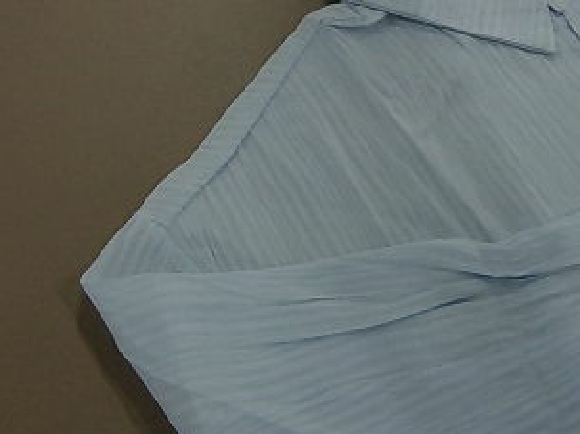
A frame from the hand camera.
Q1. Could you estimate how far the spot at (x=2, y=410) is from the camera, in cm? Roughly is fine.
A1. 35 cm

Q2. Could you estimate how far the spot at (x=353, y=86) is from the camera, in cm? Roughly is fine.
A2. 43 cm

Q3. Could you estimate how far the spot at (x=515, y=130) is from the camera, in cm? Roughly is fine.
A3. 43 cm

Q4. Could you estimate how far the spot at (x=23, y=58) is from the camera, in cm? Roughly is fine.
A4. 42 cm

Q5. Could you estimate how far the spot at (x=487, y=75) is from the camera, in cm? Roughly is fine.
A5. 44 cm

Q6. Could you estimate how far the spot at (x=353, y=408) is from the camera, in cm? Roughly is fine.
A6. 36 cm

